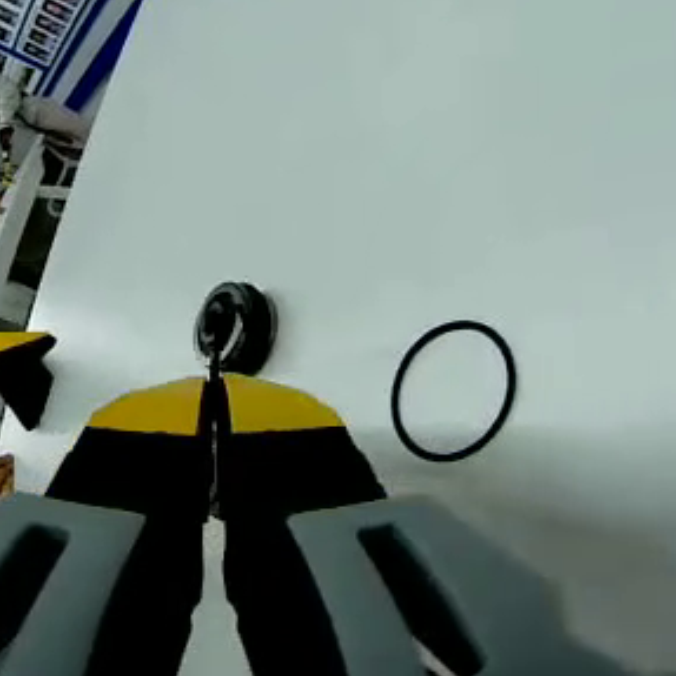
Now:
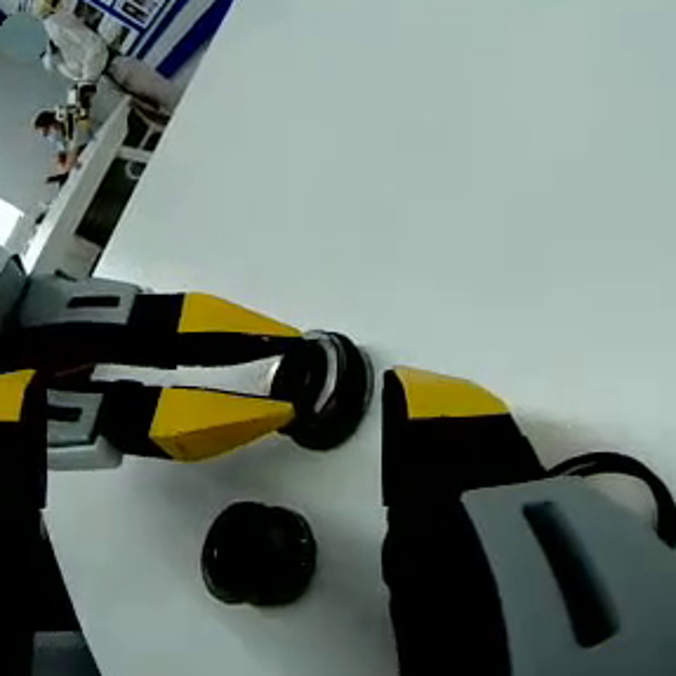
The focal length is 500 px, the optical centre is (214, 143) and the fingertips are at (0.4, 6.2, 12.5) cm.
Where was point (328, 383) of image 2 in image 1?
[234, 330]
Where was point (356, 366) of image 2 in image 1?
[261, 309]
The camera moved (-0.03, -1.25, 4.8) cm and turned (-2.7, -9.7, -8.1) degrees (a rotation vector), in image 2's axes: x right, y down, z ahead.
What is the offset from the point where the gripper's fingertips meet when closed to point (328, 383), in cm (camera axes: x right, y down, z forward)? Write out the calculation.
In image 1: (234, 330)
Lens distortion: too large to triangulate
Depth ~ 14.8 cm
Right of the camera ~ 3.8 cm
Down from the camera ~ 7.9 cm
From the fingertips = (right, down, depth) - fingertips = (3.8, 7.9, 14.8) - (0.4, 6.2, 12.5) = (3.4, 1.7, 2.3) cm
If I closed now, would that point be between the fingertips? no
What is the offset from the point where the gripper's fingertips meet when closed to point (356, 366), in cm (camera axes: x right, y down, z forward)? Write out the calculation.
In image 1: (261, 309)
Lens distortion: too large to triangulate
Depth ~ 15.2 cm
Right of the camera ~ 4.8 cm
Down from the camera ~ 7.5 cm
From the fingertips = (right, down, depth) - fingertips = (4.8, 7.5, 15.2) - (0.4, 6.2, 12.5) = (4.4, 1.3, 2.7) cm
If I closed now, would that point be between the fingertips? no
